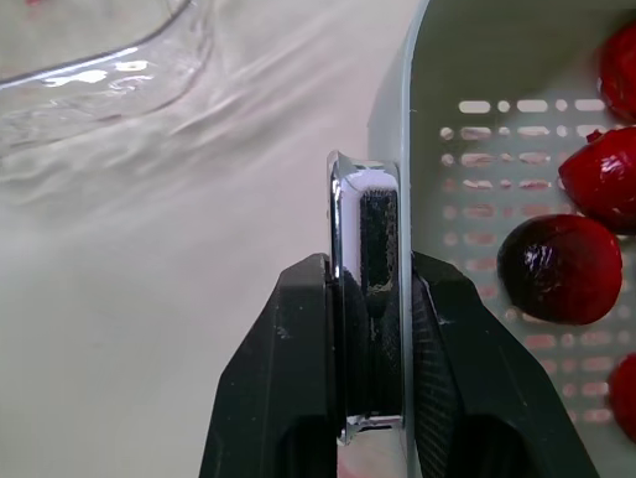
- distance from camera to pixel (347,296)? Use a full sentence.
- The depth of pixel (347,296) is 76 millimetres.
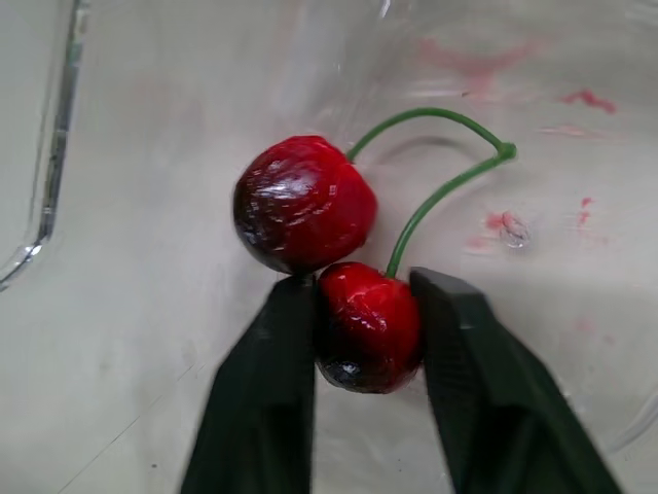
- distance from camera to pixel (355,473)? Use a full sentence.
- The depth of pixel (355,473) is 106 millimetres.
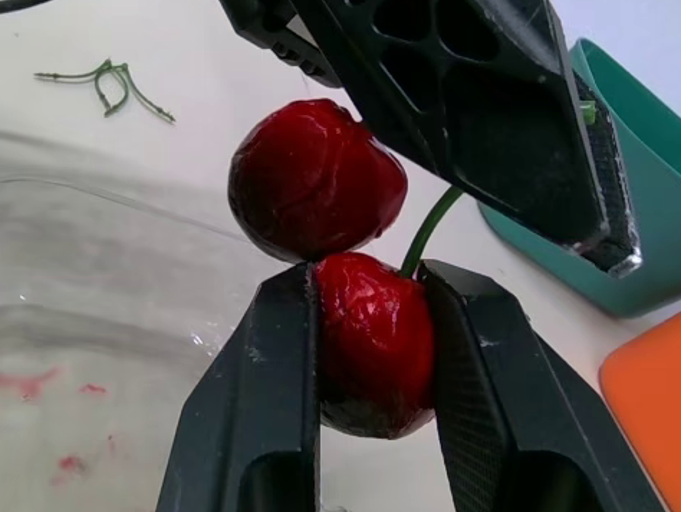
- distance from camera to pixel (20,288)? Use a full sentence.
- The depth of pixel (20,288) is 236 millimetres.
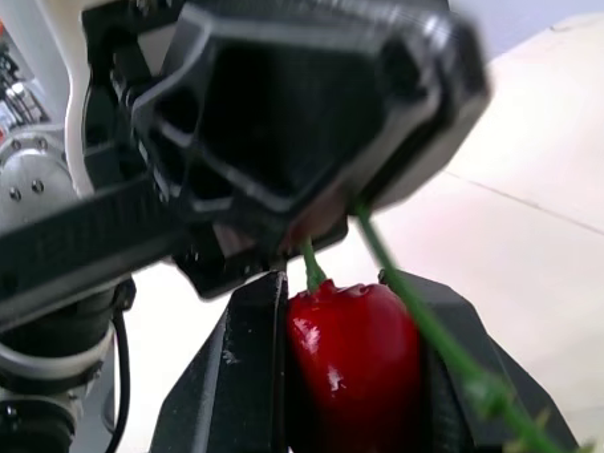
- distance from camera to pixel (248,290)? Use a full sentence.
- The depth of pixel (248,290) is 80 millimetres.
